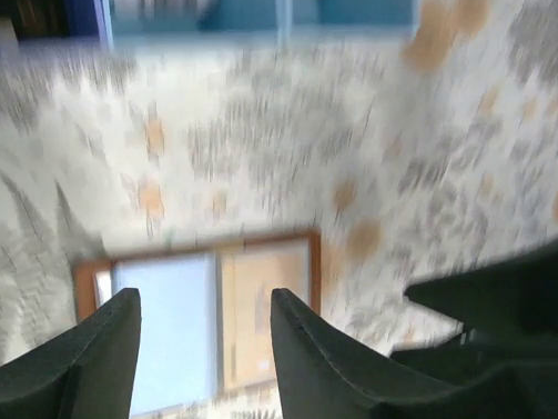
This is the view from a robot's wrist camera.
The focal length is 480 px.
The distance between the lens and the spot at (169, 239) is 0.270 m.
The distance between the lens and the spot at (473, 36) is 0.357 m.
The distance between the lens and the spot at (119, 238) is 0.255 m.
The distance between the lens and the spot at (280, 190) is 0.301 m.
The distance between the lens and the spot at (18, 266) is 0.230 m.
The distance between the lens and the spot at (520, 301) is 0.282 m.
